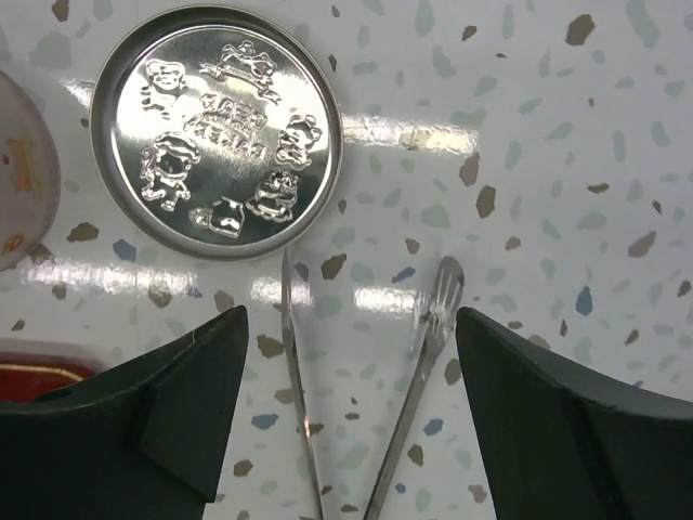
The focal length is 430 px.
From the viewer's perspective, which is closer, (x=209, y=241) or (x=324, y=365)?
(x=209, y=241)

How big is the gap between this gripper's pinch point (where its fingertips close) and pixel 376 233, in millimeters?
128

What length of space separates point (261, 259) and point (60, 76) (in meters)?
0.150

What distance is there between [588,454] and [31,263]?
304 mm

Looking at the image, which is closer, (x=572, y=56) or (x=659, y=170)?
(x=572, y=56)

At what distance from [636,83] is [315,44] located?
19.7 centimetres

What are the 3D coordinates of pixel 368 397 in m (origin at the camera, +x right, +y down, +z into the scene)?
(0.010, 0.091, 0.299)

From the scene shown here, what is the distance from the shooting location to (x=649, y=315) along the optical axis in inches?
11.86

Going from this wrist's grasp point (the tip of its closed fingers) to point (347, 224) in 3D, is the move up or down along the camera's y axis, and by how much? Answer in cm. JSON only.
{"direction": "up", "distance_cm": 4.4}

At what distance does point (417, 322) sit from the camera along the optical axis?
0.945ft

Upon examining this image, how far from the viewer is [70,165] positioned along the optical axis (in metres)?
0.245

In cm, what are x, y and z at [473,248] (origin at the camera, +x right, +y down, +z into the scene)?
(7.7, -1.2, 27.8)

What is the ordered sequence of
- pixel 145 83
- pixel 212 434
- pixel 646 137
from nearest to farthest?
1. pixel 212 434
2. pixel 145 83
3. pixel 646 137

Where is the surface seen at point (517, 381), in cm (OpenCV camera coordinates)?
(3.7, 2.6, 9.6)

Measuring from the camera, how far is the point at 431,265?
27.9 centimetres

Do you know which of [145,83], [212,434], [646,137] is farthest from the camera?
[646,137]

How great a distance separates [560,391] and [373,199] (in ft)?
0.654

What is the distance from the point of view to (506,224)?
0.276 meters

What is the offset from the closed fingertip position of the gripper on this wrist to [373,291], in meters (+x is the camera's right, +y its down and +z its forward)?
(0.013, -0.001, 0.130)

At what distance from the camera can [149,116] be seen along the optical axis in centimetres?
24.1

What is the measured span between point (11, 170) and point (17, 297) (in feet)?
0.310

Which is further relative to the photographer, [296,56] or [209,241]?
[209,241]

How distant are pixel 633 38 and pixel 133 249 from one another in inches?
12.96

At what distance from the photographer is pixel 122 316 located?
270 mm

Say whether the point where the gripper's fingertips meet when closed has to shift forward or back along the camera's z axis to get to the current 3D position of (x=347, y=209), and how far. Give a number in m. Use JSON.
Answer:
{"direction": "forward", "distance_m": 0.115}

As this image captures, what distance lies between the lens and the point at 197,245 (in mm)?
261

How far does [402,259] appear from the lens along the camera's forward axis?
0.276 meters
